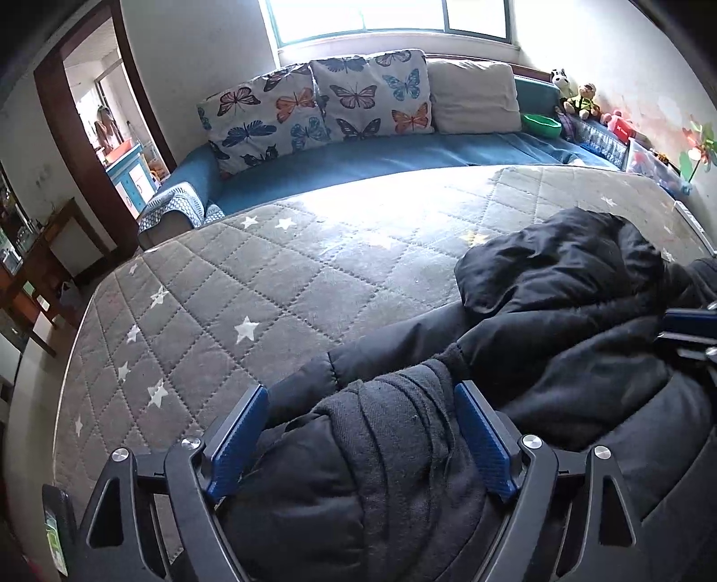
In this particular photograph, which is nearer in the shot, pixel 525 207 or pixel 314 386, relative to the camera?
pixel 314 386

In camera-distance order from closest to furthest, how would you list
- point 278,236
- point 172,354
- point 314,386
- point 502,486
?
1. point 502,486
2. point 314,386
3. point 172,354
4. point 278,236

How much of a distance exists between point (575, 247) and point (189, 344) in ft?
0.968

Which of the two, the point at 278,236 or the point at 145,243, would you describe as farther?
the point at 145,243

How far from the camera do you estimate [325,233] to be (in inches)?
9.33

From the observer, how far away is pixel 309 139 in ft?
3.808

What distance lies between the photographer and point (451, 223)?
0.222m

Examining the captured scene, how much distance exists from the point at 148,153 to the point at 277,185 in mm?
2751

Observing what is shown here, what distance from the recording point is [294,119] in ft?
3.521

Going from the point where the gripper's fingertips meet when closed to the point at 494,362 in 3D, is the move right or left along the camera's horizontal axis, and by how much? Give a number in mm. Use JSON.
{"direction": "right", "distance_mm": 66}

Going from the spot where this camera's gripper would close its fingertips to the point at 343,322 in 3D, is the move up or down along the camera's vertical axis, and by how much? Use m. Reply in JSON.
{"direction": "up", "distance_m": 0.027}

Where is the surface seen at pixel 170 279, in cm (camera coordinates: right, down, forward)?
(-20.6, -3.4, 24.8)

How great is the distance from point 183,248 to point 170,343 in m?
0.144

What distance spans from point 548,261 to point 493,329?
76 millimetres

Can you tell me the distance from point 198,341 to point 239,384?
0.061 metres

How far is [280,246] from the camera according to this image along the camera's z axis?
23.7 centimetres

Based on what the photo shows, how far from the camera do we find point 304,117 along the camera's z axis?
1.076 m

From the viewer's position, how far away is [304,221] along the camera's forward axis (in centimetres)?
25.4

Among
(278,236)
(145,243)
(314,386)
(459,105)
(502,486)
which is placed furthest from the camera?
(459,105)

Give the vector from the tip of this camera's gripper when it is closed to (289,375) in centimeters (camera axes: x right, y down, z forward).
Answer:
(-4.2, 0.4, 2.9)

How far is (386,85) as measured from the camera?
1002 mm

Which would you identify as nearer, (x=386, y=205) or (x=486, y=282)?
(x=486, y=282)

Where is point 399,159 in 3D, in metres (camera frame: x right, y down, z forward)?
(0.165, -0.624, 1.007)

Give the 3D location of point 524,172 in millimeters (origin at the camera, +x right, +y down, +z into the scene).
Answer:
(204, -171, 266)

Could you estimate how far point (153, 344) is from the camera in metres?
0.196

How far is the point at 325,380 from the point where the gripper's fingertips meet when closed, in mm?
26

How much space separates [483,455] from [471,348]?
0.060 meters
